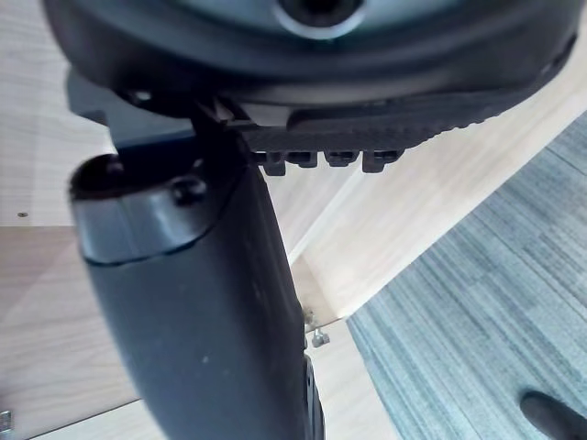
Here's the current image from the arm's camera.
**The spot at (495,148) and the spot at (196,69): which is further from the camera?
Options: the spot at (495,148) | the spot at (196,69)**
the spot at (495,148)

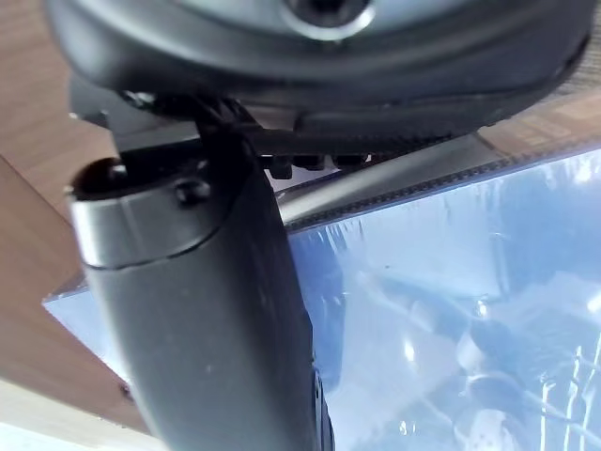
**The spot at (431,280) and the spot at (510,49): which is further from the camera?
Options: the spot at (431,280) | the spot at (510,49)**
the spot at (431,280)

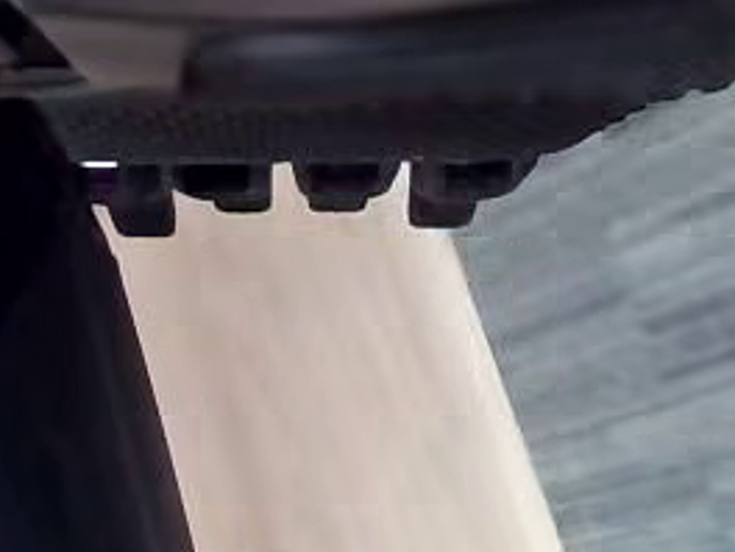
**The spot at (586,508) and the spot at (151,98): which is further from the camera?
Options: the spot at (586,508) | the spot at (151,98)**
the spot at (586,508)

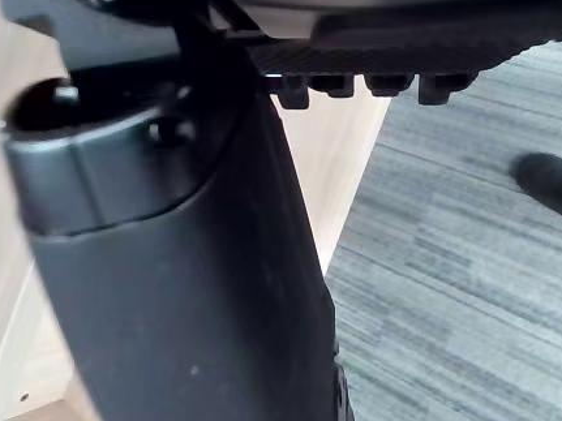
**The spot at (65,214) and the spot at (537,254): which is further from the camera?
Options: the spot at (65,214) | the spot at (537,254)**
the spot at (537,254)

